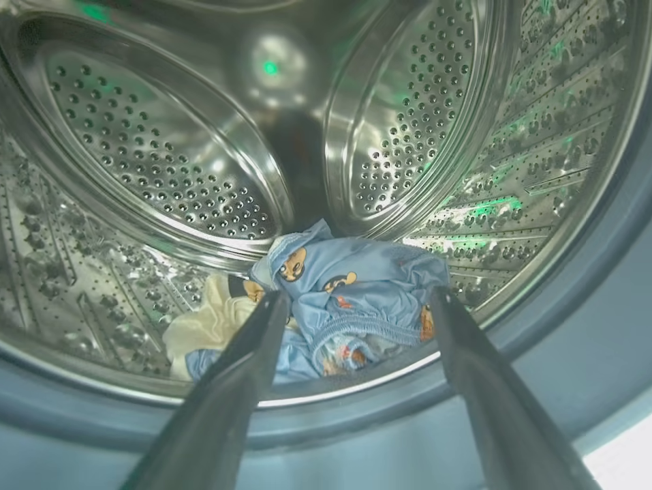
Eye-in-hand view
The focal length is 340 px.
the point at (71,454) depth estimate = 14.9 centimetres
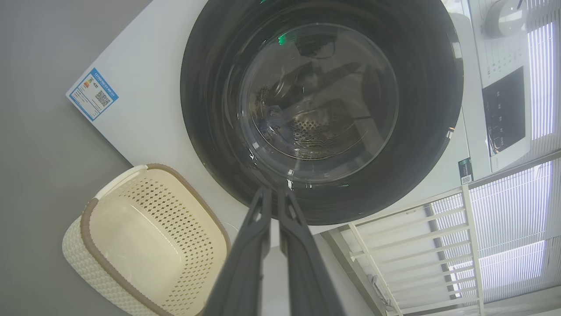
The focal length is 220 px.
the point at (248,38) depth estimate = 34.3 centimetres
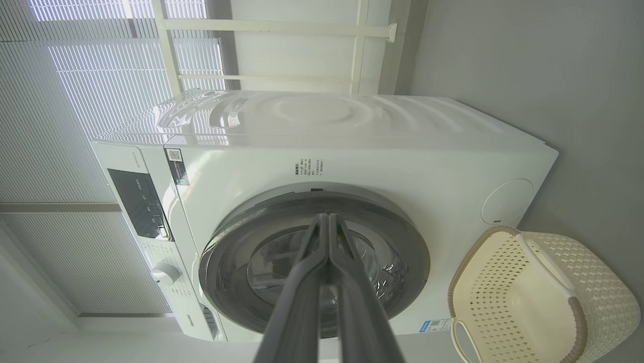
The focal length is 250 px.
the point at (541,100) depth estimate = 46.1 centimetres
